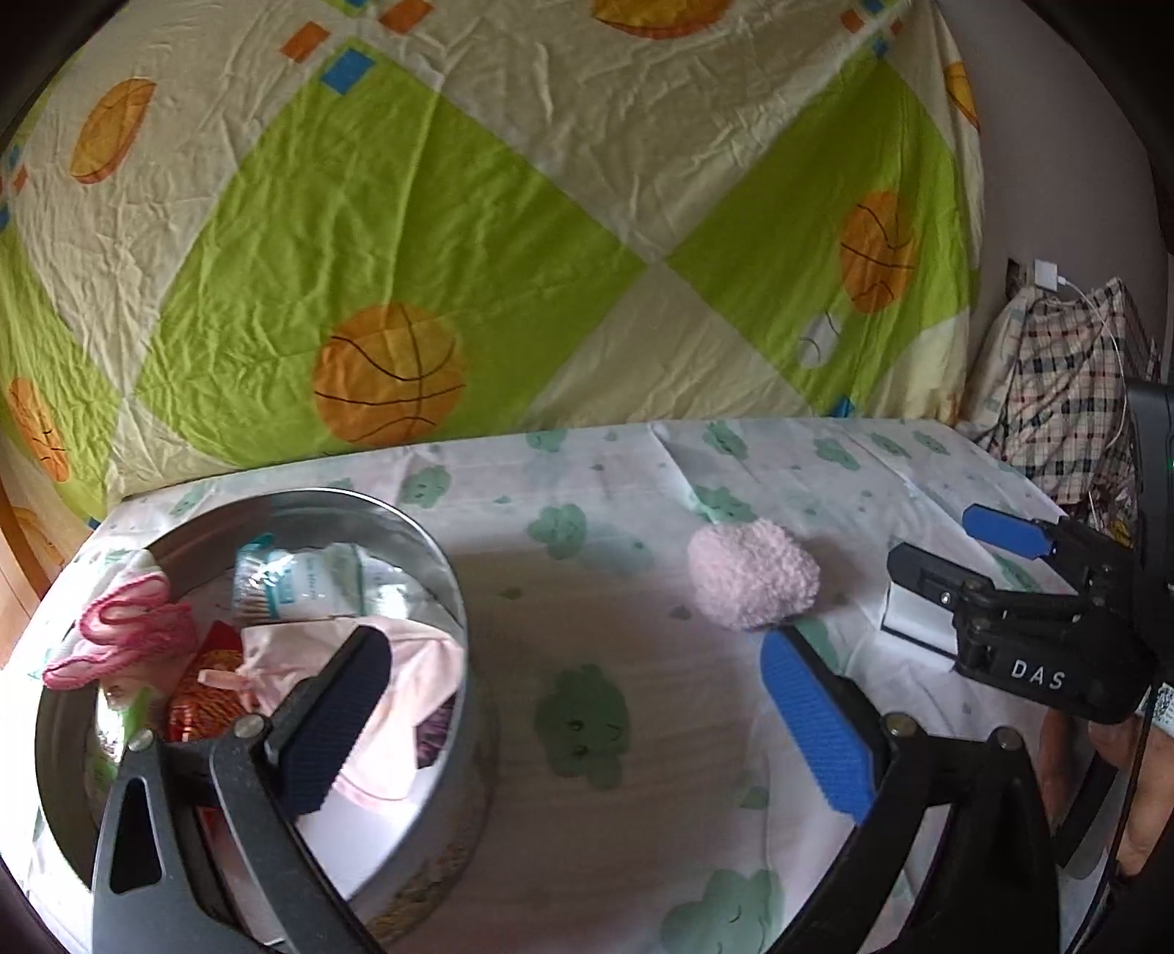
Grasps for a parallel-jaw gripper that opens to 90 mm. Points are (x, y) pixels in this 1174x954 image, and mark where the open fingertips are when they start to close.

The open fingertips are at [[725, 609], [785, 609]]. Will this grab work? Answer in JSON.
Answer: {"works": false, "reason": "too_narrow"}

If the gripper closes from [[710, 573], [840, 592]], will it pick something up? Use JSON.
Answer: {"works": false, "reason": "finger_hits_object"}

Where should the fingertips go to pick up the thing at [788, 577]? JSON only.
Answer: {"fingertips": [[682, 557], [814, 613]]}

